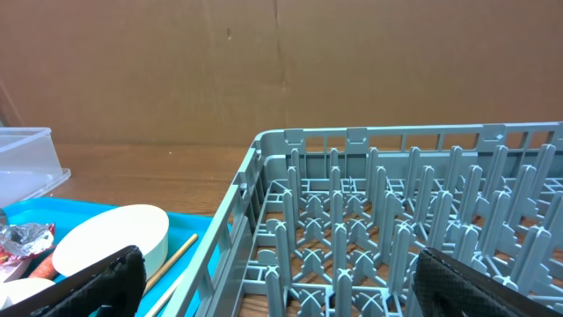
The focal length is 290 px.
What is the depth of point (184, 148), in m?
0.687
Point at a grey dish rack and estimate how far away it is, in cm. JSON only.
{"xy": [376, 202], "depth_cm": 36.5}
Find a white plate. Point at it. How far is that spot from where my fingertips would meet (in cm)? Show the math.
Where the fingertips would meet: pixel (278, 262), depth ≈ 9.5 cm
White plate: pixel (129, 224), depth ≈ 34.9 cm
Ahead = object depth − fingertip depth = 34.9 − 9.5 = 25.4 cm
Right of the fingertips ≈ -18.3 cm
Down from the fingertips ≈ 4.8 cm
Straight-line distance = √(ahead² + right² + down²) = √(25.4² + (-18.3)² + 4.8²) = 31.7 cm
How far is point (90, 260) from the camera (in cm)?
29.9
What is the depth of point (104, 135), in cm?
75.4
